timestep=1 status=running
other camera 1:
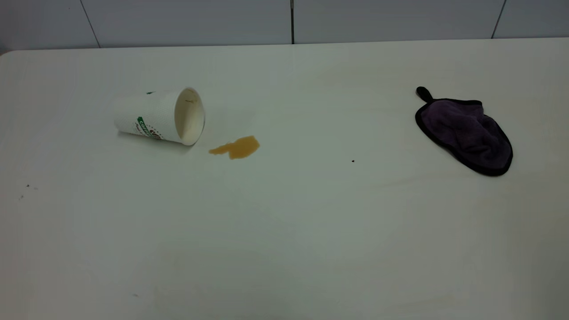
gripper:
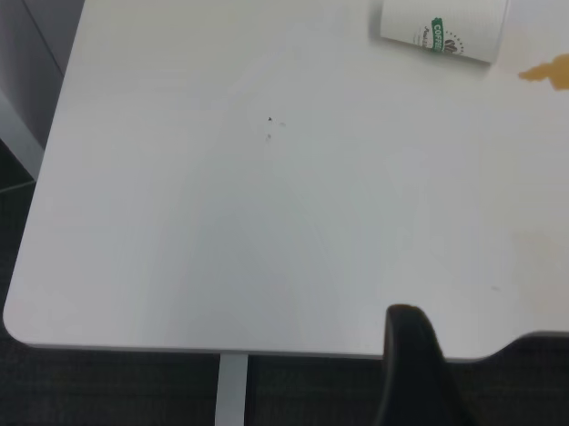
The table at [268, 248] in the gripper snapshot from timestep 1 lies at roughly 511 mm from the camera.
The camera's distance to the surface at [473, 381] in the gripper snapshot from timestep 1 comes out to 1288 mm.
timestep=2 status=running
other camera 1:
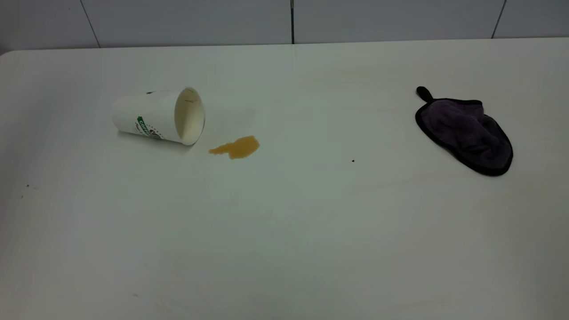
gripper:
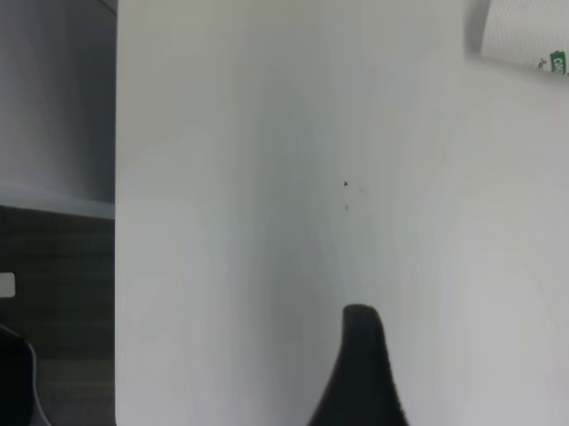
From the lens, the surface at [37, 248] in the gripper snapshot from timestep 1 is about 513 mm away.
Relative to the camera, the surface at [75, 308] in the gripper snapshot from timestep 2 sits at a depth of 1520 mm.
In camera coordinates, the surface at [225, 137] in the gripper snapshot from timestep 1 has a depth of 566 mm.
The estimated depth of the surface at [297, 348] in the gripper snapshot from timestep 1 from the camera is 470 mm.
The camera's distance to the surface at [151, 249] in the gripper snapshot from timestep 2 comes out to 529 mm.
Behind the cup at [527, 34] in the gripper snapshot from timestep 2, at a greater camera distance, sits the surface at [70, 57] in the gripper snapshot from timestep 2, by 206 mm.
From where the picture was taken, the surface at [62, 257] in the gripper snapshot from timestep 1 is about 509 mm away.
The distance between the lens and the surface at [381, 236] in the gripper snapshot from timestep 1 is 514 mm.
